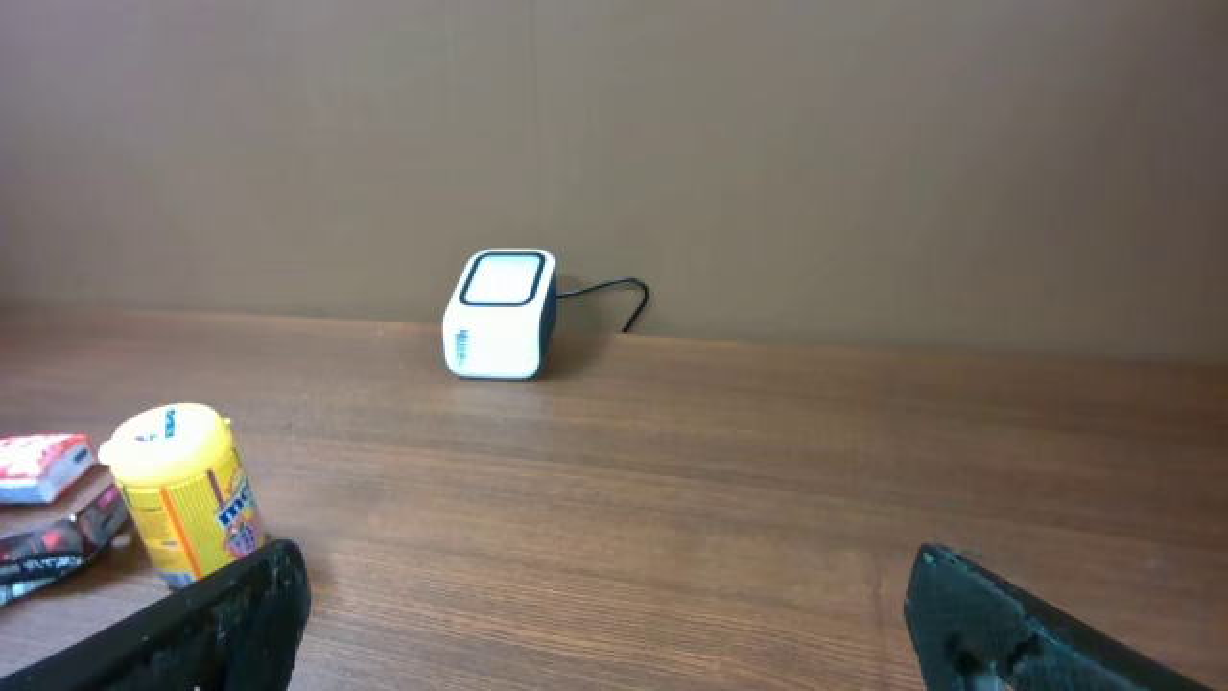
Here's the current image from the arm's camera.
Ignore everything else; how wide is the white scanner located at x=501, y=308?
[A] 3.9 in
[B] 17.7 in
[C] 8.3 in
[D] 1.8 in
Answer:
[A] 3.9 in
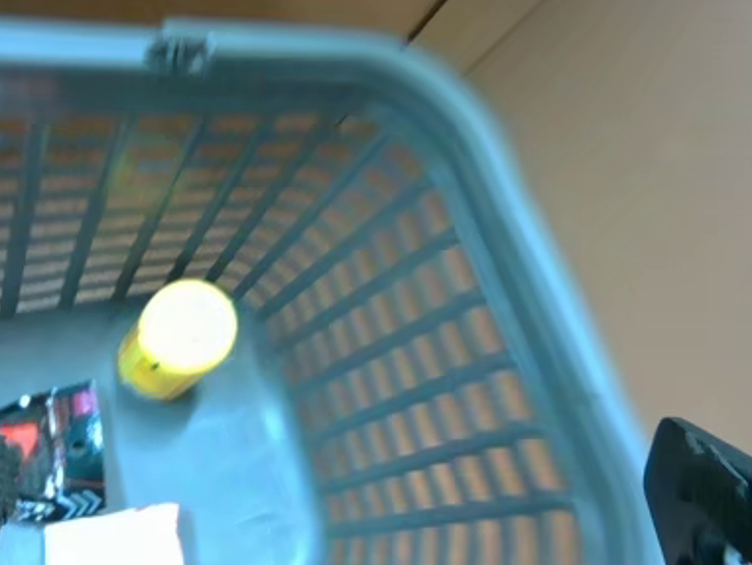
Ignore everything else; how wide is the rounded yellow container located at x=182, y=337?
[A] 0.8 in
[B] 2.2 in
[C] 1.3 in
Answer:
[B] 2.2 in
